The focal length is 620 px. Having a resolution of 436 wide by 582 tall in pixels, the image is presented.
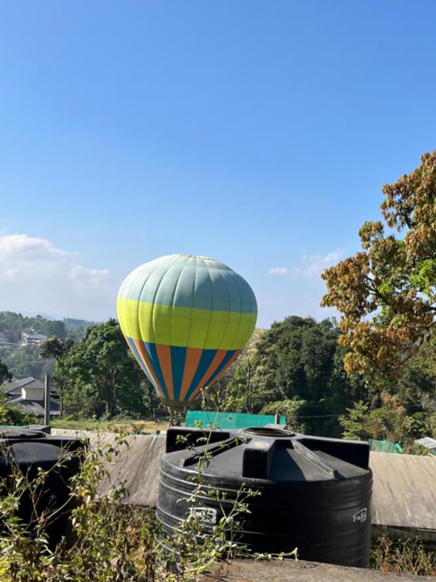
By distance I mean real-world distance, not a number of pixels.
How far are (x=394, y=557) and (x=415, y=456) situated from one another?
2.66 m

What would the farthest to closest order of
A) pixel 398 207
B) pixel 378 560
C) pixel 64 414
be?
1. pixel 64 414
2. pixel 398 207
3. pixel 378 560

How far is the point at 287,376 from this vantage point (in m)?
44.1

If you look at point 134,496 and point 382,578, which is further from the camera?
point 134,496

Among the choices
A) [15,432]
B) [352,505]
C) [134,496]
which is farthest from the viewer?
[134,496]

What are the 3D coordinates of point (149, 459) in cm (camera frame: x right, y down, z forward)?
(-103, 257, 949)

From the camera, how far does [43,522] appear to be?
2.35 meters

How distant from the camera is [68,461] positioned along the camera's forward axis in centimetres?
462

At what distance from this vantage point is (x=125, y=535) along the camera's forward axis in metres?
2.29

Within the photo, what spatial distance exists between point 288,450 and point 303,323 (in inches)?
1783

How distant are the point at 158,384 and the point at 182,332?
9.07ft

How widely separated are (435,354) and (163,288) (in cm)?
1565

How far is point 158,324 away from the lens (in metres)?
23.1

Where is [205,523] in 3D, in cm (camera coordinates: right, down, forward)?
(-5, 94, 248)

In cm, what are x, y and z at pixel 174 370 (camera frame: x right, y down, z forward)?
(-164, 304, 2380)

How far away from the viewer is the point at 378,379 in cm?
2390

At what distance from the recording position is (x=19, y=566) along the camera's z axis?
7.13 ft

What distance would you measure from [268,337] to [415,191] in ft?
121

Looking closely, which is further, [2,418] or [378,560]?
[2,418]

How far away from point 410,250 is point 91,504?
35.8 ft

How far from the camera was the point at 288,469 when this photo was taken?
12.4ft

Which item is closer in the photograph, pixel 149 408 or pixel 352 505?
pixel 352 505

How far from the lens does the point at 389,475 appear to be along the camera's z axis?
9.12 metres
